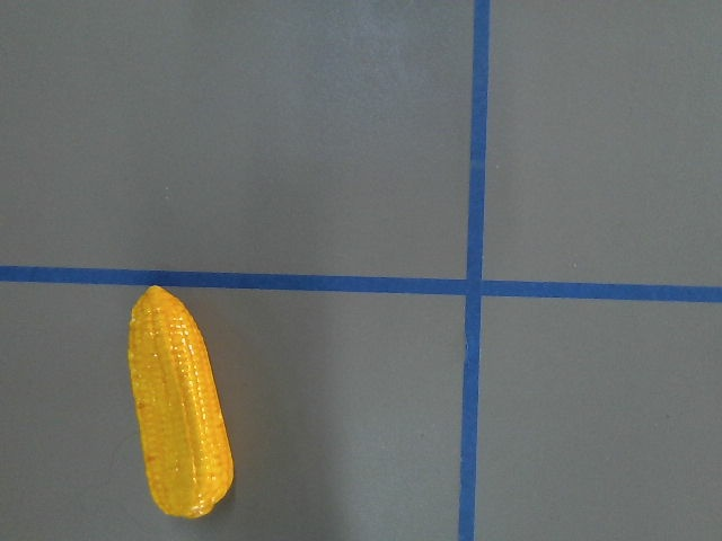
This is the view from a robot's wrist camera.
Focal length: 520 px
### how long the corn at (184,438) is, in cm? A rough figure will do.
Around 14 cm long.

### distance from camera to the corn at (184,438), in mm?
About 296 mm from the camera.

